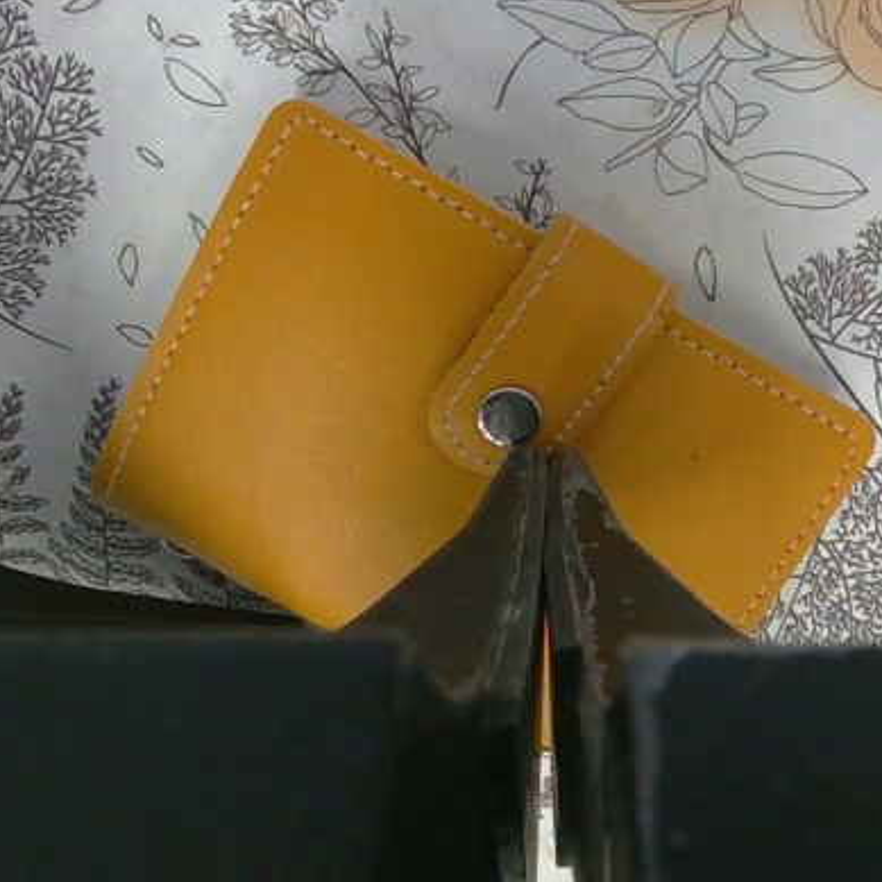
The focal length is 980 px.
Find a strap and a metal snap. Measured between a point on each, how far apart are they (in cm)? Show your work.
Strap: at (588, 304), depth ≈ 14.2 cm
Metal snap: at (506, 411), depth ≈ 14.4 cm
Gap across the image ≈ 2.0 cm
Depth gap = 14.4 - 14.2 = 0.2 cm
Straight-line distance = sqrt(gap across the image^2 + depth gap^2) = sqrt(2.0^2 + 0.2^2) = 2.0 cm
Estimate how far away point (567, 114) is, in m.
0.154
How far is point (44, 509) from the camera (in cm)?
17.5
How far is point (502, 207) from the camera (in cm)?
15.8
